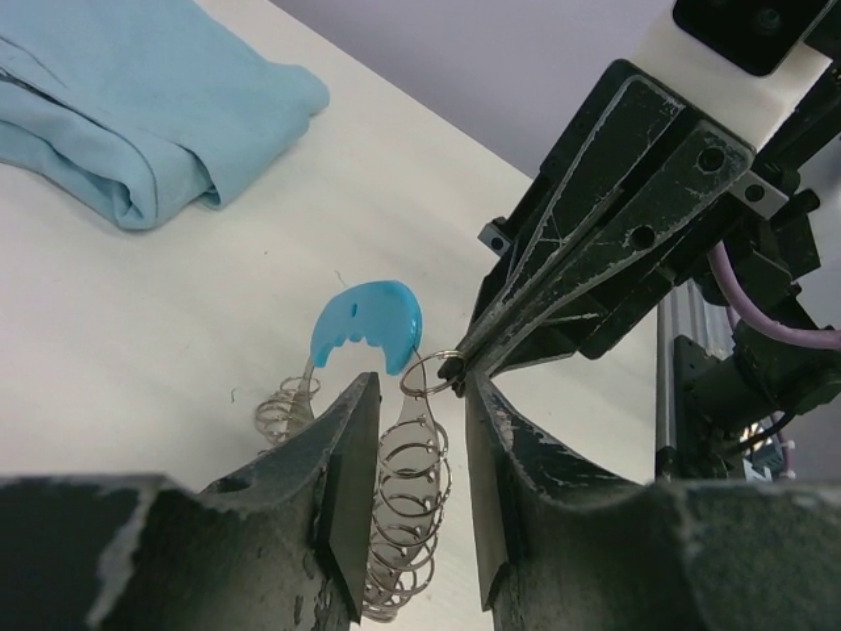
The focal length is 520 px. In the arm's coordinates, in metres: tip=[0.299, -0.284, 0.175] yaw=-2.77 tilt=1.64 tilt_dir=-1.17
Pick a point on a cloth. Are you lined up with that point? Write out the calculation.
Cloth: at (136, 101)
Spot straight below the gripper: (291, 562)
Offset right in the image ≈ -0.174 m
Offset up in the image ≈ 0.273 m
Image right, in the arm's axes = (cos(yaw), sin(yaw)) = (cos(-2.77), sin(-2.77)) = (-0.932, -0.363)
Image up, in the arm's axes = (-sin(yaw), cos(yaw)) = (0.363, -0.932)
Move = offset right × image right + offset up × image up = -0.174 × (-0.932, -0.363) + 0.273 × (0.363, -0.932) = (0.261, -0.191) m
New position = tip + move = (0.299, -0.284) + (0.261, -0.191) = (0.560, -0.475) m
Length of the move = √(0.261² + (-0.191)²) = 0.323 m
Lined up (within 0.02 m)? 0.323 ≥ 0.02, so no
